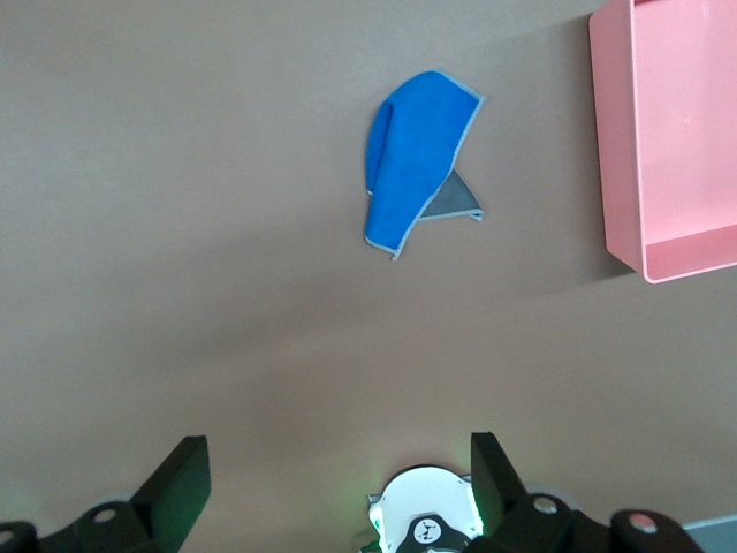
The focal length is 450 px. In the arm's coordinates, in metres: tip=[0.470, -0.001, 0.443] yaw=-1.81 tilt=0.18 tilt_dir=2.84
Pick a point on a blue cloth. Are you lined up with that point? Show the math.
Blue cloth: at (423, 121)
Where the gripper would land: (362, 224)
Offset right in the image: about 0.074 m
Offset up in the image: about 0.127 m
Image right, in the arm's axes = (cos(yaw), sin(yaw)) = (cos(-1.81), sin(-1.81)) = (-0.237, -0.972)
Image up, in the arm's axes = (-sin(yaw), cos(yaw)) = (0.972, -0.237)
Move = offset right * image right + offset up * image up = 0.074 * (-0.237, -0.972) + 0.127 * (0.972, -0.237) = (0.106, -0.102) m
New position = tip + move = (0.470, -0.001) + (0.106, -0.102) = (0.576, -0.103) m
Length of the move = sqrt(0.106^2 + (-0.102)^2) = 0.147 m
Lined up (within 0.02 m)? 0.147 >= 0.02, so no
